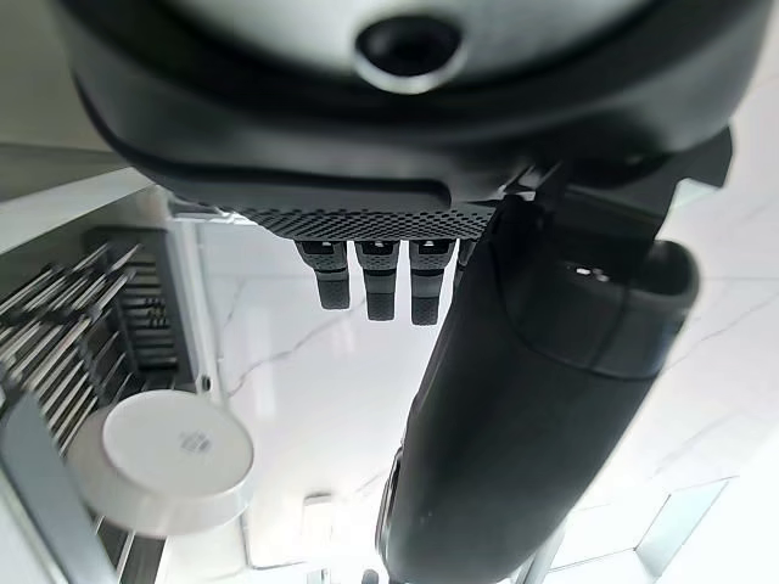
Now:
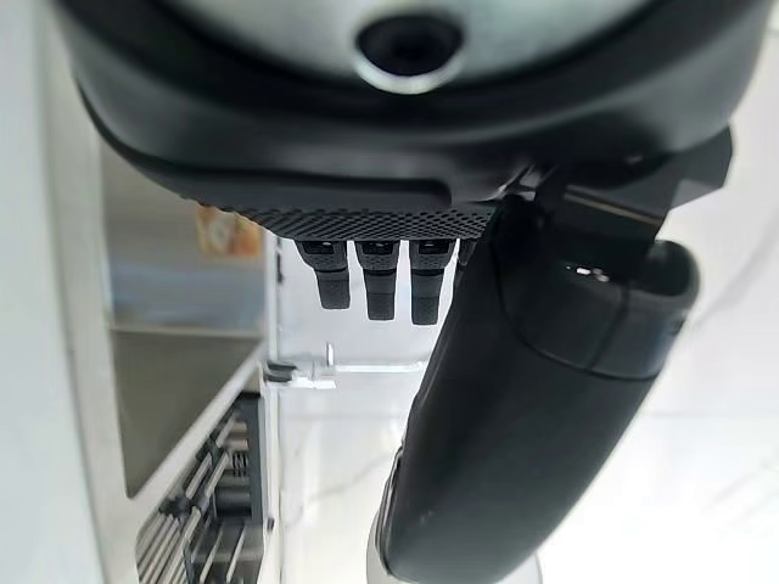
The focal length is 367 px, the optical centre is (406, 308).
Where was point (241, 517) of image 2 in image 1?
[168, 373]
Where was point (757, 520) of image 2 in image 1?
[672, 374]
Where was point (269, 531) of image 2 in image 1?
[205, 389]
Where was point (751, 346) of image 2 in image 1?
[697, 207]
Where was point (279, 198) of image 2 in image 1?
on the gripper
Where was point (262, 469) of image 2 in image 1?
[184, 320]
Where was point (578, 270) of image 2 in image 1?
on the gripper
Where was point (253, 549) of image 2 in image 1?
hidden
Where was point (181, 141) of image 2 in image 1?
on the gripper
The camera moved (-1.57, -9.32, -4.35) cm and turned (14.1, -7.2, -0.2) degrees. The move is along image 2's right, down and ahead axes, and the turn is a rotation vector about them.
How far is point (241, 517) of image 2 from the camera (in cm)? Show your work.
Same point in image 1: (168, 373)
Lens distortion: small
Corrected for the turn = (168, 373) rotated by (-14.1, 7.2, 0.2) degrees = (214, 463)
Parallax in y = 463 - 517 = -54 px
Pixels from centre = 463 - 308 = 155 px
Depth = (focal length × move down - pixels from centre × move ahead) / parallax = (367 × (-9.32) - 155 × (-4.35)) / (-54) = (-3420.44 - (-674.25)) / (-54) = -2746.19 / (-54) = 50.9 cm
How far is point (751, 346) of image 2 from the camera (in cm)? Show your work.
Same point in image 1: (697, 207)
Lens distortion: small
Corrected for the turn = (697, 207) rotated by (-14.1, 7.2, 0.2) degrees = (767, 295)
Parallax in y = 295 - 346 = -51 px
Pixels from centre = 295 - 308 = -13 px
Depth = (focal length × move down - pixels from centre × move ahead) / parallax = (367 × (-9.32) - (-13) × (-4.35)) / (-51) = (-3420.44 - 56.55) / (-51) = -3476.99 / (-51) = 68.2 cm
